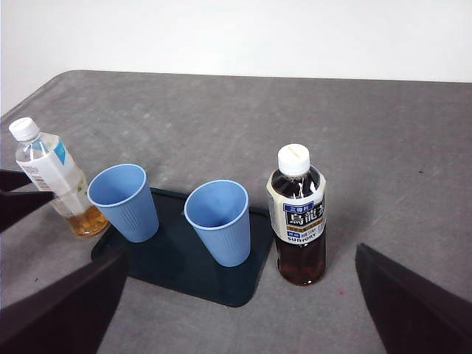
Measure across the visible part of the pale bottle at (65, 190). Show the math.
Physical size ≈ 21.6 cm
Edges: (17, 119), (95, 234)
Size in the image = √((95 - 17)² + (234 - 119)²) = 139 px
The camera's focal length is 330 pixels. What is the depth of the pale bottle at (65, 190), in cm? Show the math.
Distance = focal length × physical size / size in the image = 330 × 21.6 / 139 = 51.3 cm
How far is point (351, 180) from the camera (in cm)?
55.7
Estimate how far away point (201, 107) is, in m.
0.784
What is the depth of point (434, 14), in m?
0.628
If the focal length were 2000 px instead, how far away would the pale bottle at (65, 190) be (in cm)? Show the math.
Distance = focal length × physical size / size in the image = 2000 × 21.6 / 139 = 310.8 cm
